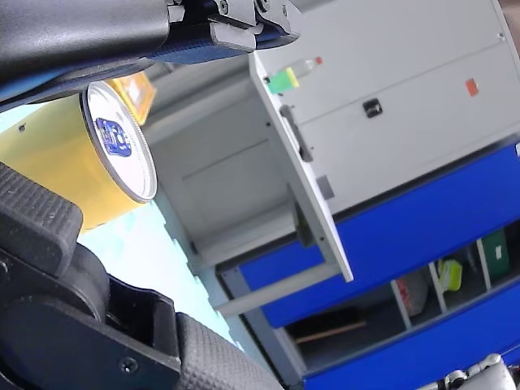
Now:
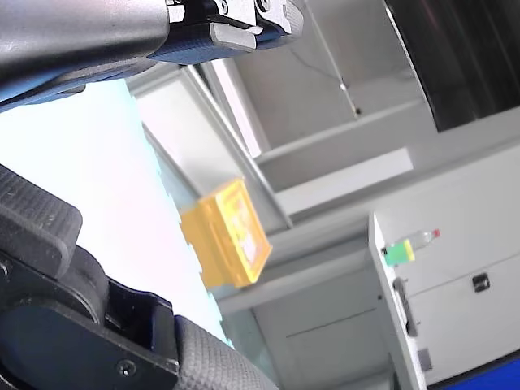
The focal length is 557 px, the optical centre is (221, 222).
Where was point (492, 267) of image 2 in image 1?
[382, 93]
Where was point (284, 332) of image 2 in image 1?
[179, 172]
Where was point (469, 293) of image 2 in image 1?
[361, 119]
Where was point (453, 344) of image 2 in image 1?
[352, 169]
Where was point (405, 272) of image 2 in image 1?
[291, 100]
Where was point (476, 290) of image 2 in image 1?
[368, 115]
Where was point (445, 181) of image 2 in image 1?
[324, 14]
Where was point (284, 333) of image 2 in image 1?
[179, 173]
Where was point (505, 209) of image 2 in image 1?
[390, 37]
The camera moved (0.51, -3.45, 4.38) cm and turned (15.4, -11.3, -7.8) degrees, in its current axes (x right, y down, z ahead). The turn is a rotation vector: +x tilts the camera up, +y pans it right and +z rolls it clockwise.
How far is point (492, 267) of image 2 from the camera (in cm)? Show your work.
In image 1: (382, 93)
Lens distortion: too large to triangulate
Estimated depth ≈ 221.5 cm
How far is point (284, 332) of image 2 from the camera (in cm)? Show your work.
In image 1: (179, 172)
Lens distortion: small
With the camera's turn undone = (179, 172) rotated by (-15.4, 11.3, 7.8) degrees = (287, 325)
Parallax in y = 325 − 332 = -7 px, too small to triangulate
Estimated depth ≈ 249.2 cm
